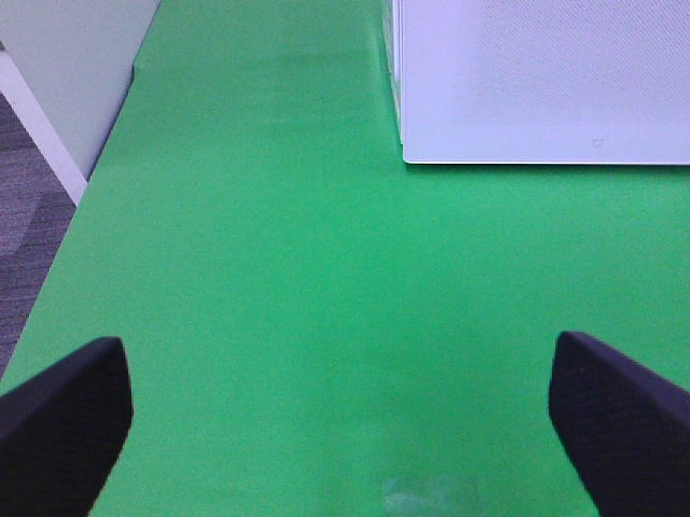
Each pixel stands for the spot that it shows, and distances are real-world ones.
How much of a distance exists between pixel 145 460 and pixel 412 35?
37.7cm

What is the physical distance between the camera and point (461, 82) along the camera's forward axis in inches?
18.36

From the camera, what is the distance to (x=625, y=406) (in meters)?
0.094

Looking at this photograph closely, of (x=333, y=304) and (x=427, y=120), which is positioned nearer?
(x=333, y=304)

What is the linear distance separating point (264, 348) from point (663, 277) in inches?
12.81

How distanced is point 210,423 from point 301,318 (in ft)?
0.345

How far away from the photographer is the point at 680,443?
81 millimetres

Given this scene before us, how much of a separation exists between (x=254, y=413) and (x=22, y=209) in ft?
5.081

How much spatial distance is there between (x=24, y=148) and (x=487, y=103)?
6.043ft

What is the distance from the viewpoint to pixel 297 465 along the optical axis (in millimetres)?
362

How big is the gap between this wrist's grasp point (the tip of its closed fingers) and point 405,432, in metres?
0.273

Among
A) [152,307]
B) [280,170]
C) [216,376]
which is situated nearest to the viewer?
[216,376]

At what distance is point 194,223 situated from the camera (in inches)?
20.76

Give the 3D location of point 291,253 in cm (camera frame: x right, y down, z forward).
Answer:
(-4.7, 1.7, 48.8)

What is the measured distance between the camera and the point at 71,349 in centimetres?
44.3

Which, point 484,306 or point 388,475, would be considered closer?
point 388,475

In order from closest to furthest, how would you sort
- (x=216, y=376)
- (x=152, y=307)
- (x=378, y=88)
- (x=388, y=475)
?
(x=388, y=475)
(x=216, y=376)
(x=152, y=307)
(x=378, y=88)

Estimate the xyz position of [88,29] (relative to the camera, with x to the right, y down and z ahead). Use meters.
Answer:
(-0.297, -0.240, 0.627)

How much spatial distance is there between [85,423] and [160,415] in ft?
1.062

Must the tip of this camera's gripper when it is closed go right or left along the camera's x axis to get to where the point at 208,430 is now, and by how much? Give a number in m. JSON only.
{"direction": "left", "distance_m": 0.097}

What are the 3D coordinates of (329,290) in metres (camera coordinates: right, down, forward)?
(-0.012, 0.048, 0.456)

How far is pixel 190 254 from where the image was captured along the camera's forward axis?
500 mm

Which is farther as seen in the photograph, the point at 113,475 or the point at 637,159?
the point at 637,159

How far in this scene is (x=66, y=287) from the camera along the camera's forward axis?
1.601 feet

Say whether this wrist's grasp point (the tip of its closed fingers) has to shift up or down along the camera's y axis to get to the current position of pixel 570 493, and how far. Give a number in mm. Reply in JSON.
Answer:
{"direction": "down", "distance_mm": 129}

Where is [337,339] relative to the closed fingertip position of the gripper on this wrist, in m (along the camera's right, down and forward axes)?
(-0.004, 0.052, 0.303)

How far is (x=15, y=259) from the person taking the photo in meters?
1.489
